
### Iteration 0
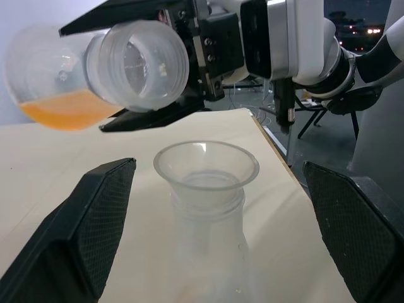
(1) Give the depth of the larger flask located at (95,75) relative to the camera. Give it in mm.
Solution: 127
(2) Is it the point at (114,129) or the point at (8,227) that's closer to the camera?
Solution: point at (114,129)

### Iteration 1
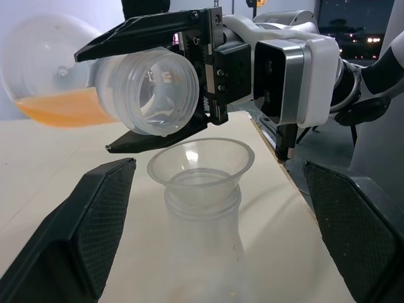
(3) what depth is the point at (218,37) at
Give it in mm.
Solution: 140
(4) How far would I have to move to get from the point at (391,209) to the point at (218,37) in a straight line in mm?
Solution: 117
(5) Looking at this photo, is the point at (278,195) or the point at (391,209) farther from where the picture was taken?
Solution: point at (278,195)
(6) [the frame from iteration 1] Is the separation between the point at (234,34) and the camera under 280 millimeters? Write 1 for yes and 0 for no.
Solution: 1
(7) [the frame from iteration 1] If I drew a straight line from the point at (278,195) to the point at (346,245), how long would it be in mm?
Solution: 263
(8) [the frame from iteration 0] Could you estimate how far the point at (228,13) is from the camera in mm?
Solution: 131
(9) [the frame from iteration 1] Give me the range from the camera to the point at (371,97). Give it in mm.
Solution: 289
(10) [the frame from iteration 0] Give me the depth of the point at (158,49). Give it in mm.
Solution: 124
